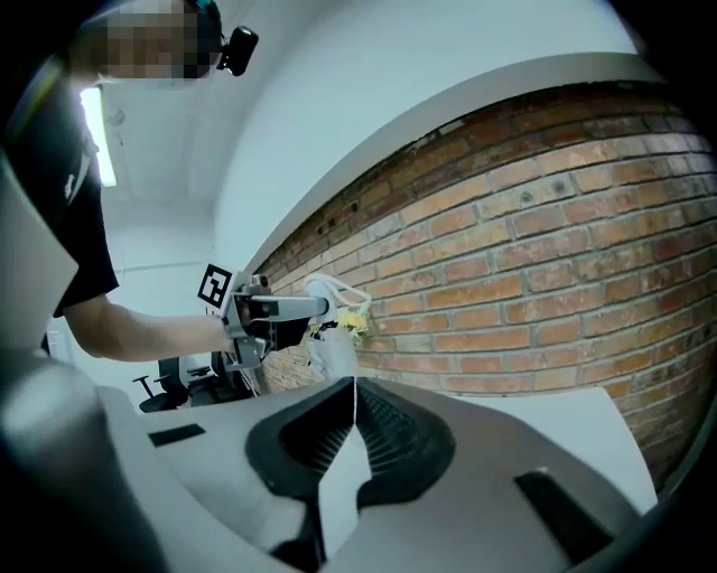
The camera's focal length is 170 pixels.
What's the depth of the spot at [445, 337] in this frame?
39.2 centimetres.
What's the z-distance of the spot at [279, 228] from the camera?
62.8 centimetres.
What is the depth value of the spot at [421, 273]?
41.6 centimetres.
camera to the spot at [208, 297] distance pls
18.6 centimetres.
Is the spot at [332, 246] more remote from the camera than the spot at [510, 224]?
Yes.
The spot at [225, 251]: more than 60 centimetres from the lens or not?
Yes.
